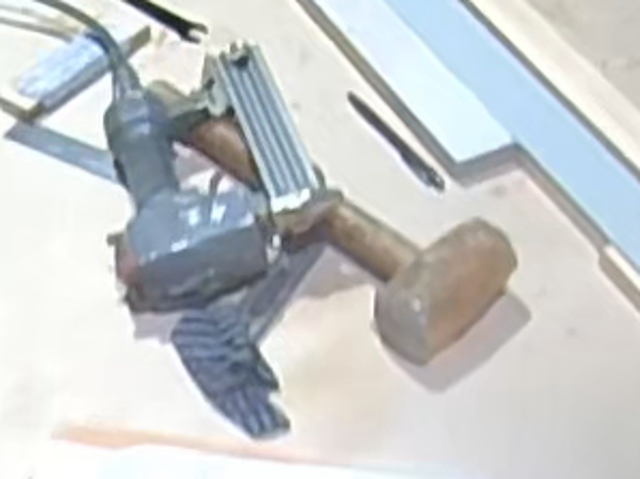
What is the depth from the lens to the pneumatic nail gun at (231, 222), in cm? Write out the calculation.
Edges: (136, 86), (216, 302)
Real size parallel to the image plane ~ 17.5 cm
Apparent size = sqrt((216 - 136)**2 + (302 - 86)**2) = 230 px
Focal length ~ 1210 px
Distance = focal length * real size / apparent size = 1210 * 17.5 / 230 = 92.1 cm
